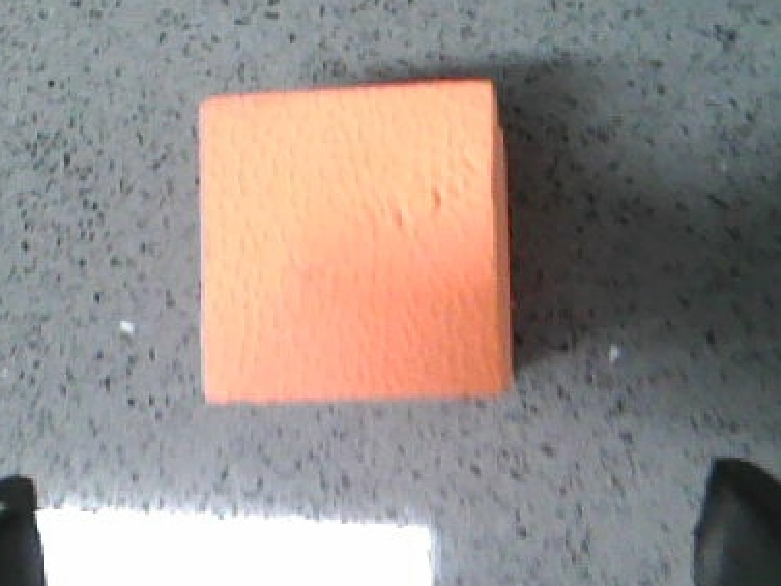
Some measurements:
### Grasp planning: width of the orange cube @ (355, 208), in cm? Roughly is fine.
The width of the orange cube @ (355, 208) is 6 centimetres.

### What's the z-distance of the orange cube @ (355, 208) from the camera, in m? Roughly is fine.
Seen from the camera, the orange cube @ (355, 208) lies at a depth of 0.20 metres.

